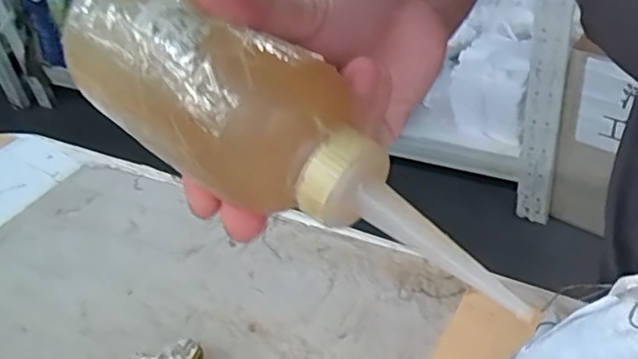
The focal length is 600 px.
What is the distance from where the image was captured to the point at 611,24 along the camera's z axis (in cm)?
23.2

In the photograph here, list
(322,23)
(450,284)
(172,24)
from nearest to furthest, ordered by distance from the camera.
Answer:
(172,24)
(322,23)
(450,284)

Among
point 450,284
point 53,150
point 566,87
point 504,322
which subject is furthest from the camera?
point 566,87

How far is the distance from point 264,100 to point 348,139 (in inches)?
1.09

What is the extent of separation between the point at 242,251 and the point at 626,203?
0.313 meters

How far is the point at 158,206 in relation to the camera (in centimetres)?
54.2

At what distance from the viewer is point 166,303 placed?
447 mm

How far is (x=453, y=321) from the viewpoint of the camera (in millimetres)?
399

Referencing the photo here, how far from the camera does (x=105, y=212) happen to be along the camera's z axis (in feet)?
1.782

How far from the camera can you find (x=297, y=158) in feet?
0.597

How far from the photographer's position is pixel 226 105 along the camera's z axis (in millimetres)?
177

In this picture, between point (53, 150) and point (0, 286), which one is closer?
point (0, 286)

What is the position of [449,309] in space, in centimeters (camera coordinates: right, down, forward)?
(9.0, 9.0, 40.9)

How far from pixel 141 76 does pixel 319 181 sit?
0.067m

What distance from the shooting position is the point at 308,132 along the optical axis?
182mm

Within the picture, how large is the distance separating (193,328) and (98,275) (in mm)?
101

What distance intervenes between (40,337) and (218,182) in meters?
0.315

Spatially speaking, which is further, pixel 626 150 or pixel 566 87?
pixel 566 87

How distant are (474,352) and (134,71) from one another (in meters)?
0.280

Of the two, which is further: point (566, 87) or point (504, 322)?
point (566, 87)

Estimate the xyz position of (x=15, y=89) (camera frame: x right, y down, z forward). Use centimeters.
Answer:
(-124.5, -36.8, 252.5)

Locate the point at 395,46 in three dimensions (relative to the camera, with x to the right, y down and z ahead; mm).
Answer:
(33, -56, 254)

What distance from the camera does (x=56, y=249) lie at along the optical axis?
505mm
